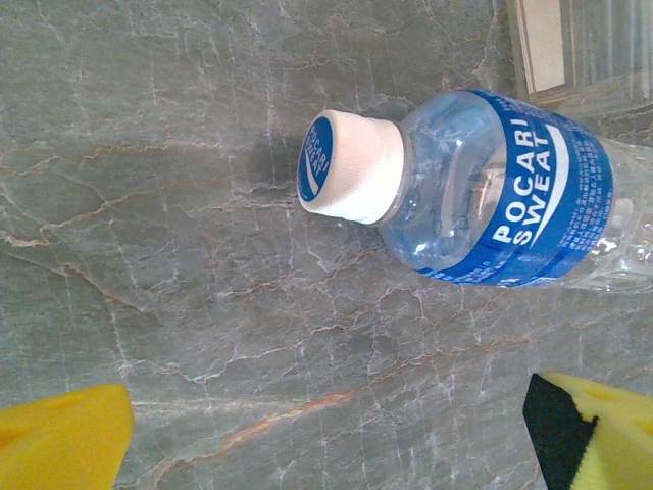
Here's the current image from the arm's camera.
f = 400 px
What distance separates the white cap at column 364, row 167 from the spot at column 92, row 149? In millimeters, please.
81 mm.
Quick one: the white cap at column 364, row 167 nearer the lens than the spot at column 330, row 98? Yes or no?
Yes.
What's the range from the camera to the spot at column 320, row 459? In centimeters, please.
17.2 cm.
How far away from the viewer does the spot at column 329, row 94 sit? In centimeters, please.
14.7 cm.
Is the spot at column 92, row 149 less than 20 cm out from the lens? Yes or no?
Yes.
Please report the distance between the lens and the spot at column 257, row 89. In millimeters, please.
136 mm.
